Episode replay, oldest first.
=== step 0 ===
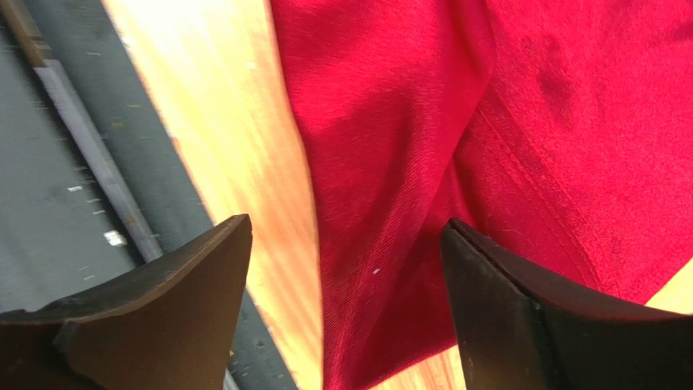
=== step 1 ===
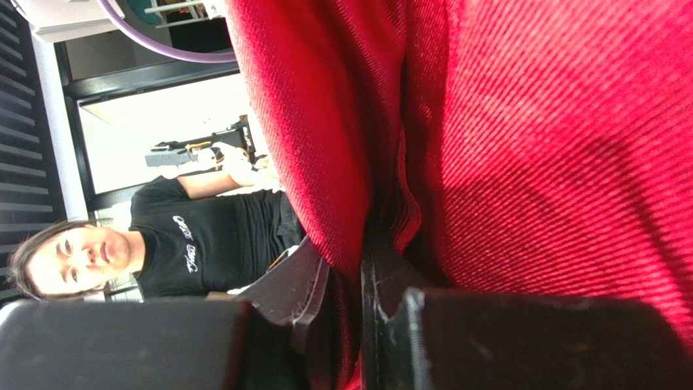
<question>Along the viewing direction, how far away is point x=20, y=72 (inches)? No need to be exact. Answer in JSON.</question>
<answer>{"value_in": 110}</answer>
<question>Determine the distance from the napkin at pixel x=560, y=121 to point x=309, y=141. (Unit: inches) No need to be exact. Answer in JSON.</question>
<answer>{"value_in": 2}</answer>
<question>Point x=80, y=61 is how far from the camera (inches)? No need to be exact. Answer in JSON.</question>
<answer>{"value_in": 129}</answer>
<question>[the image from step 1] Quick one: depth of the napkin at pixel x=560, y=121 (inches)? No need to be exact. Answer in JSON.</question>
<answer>{"value_in": 3}</answer>
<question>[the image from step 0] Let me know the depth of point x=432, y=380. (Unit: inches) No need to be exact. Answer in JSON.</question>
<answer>{"value_in": 8}</answer>
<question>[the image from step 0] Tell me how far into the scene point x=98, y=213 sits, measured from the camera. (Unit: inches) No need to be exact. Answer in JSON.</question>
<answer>{"value_in": 7}</answer>
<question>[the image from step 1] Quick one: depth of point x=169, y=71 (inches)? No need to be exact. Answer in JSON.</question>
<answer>{"value_in": 130}</answer>
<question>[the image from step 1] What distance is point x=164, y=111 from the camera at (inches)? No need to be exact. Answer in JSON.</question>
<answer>{"value_in": 130}</answer>
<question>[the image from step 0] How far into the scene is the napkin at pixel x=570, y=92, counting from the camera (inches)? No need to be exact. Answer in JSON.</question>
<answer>{"value_in": 6}</answer>
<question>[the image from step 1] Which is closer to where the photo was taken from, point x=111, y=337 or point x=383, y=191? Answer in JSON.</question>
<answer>{"value": "point x=111, y=337"}</answer>
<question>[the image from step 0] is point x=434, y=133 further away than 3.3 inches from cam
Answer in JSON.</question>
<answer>{"value": true}</answer>
